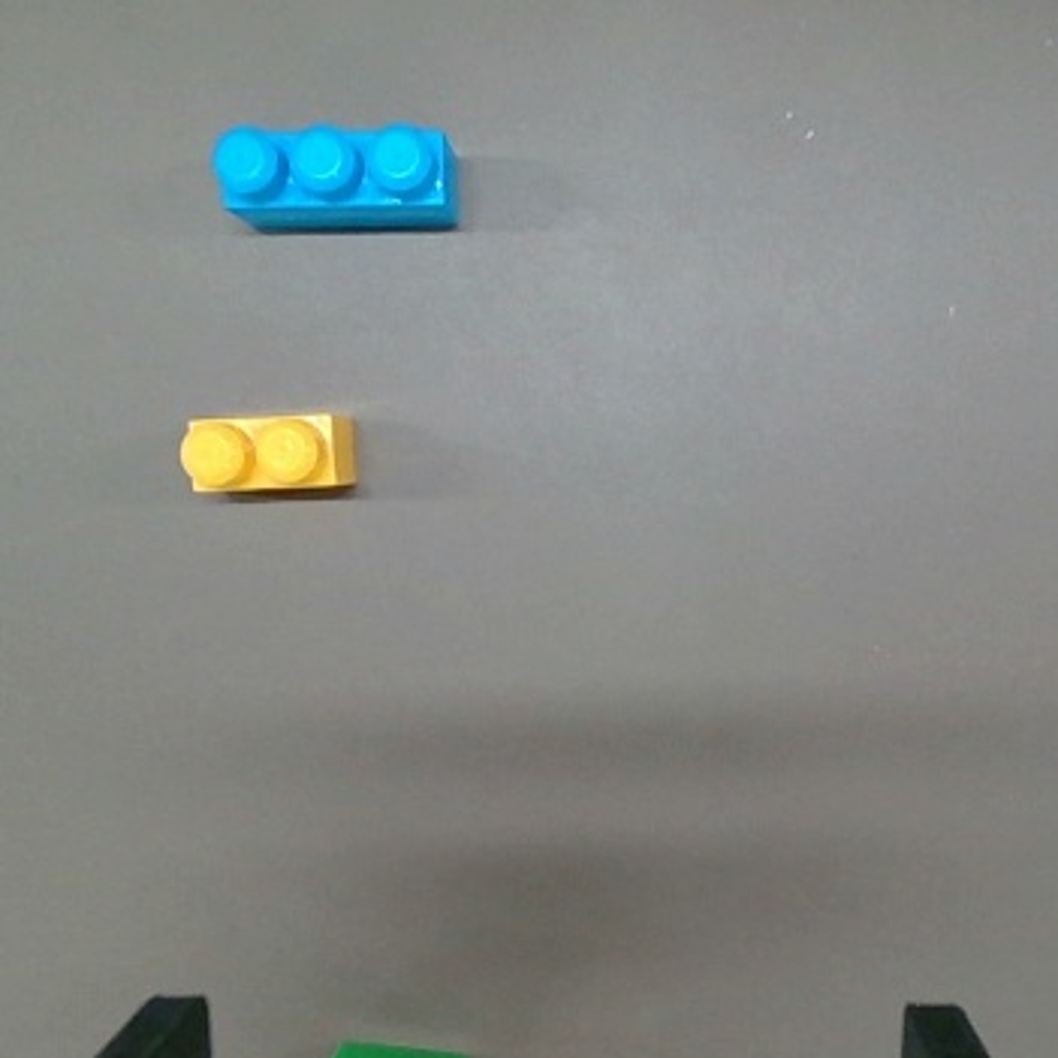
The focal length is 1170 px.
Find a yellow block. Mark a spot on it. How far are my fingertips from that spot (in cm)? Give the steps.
Where the fingertips would meet: at (563, 1027), depth ≈ 16.4 cm
Yellow block: at (296, 450), depth ≈ 49.0 cm
Forward = object depth - fingertip depth = 49.0 - 16.4 = 32.6 cm
Right of the fingertips ≈ -13.2 cm
Down from the fingertips ≈ -11.9 cm
Total distance = sqrt(forward^2 + right^2 + down^2) = sqrt(32.6^2 + (-13.2)^2 + (-11.9)^2) = 37.1 cm
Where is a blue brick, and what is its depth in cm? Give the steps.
Location: (321, 179)
Edges: (218, 180), (453, 174)
Size in pixels = sqrt((453 - 218)^2 + (180 - 174)^2) = 235 px
Actual size ≈ 9.6 cm
Distance from the camera = focal length * actual size / size in pixels = 1170 * 9.6 / 235 = 47.8 cm
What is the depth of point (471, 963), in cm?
55.8
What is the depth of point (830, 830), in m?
0.553
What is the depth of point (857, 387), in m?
0.535
